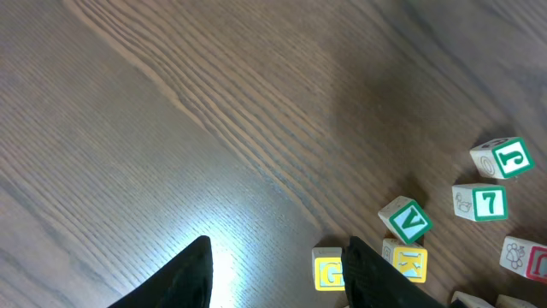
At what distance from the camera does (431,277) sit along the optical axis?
275 millimetres

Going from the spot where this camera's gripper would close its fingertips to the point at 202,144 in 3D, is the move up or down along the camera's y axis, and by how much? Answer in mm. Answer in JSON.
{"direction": "up", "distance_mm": 44}

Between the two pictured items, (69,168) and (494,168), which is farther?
(69,168)

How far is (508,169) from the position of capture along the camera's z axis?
0.806 feet

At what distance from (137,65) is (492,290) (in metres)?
0.43

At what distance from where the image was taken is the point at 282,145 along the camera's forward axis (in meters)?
0.28

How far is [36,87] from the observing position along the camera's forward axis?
0.981 feet

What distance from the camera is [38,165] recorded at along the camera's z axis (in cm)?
29.6

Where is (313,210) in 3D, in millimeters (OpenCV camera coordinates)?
(38, 56, 282)

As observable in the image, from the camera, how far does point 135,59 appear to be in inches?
11.60

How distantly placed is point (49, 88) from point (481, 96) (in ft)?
1.49

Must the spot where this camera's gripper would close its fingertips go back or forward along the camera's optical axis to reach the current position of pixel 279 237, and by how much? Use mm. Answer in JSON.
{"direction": "forward", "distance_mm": 187}

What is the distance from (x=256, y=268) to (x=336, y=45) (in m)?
0.24

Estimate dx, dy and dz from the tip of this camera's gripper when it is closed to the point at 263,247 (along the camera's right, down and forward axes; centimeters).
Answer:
(-1.1, 6.1, 18.8)

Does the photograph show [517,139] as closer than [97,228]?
Yes

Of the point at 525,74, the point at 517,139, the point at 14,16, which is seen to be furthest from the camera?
the point at 14,16

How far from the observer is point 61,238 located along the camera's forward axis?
293 millimetres

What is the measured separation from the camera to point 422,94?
28.0 cm

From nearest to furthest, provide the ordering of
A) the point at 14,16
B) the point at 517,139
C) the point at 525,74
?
the point at 517,139
the point at 525,74
the point at 14,16

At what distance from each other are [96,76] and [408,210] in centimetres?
34.4

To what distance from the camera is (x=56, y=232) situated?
293 millimetres

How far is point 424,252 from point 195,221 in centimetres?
22.1

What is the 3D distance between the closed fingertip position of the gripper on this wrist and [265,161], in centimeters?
19.2

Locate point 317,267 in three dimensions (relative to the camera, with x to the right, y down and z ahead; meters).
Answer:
(0.038, 0.102, 0.250)

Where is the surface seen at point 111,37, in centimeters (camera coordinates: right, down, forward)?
(-17.7, -12.6, 29.7)

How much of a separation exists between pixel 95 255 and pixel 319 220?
0.24 meters
